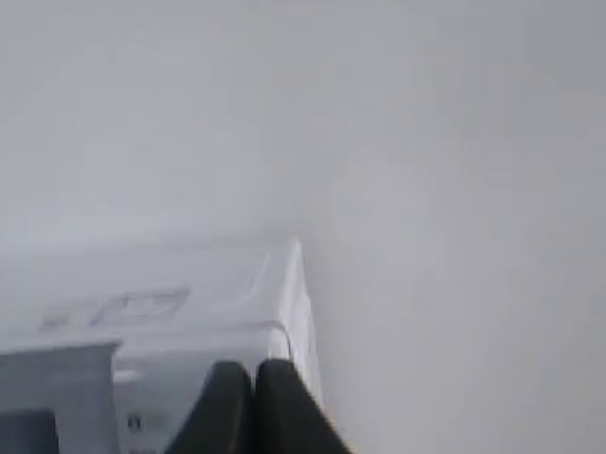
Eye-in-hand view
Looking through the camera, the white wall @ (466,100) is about 62.6 cm away.
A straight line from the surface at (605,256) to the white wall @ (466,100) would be 17.2 cm long.
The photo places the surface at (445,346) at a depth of 67.7 cm.
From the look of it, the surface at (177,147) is 63.6 cm from the camera.
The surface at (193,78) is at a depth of 62.4 cm.
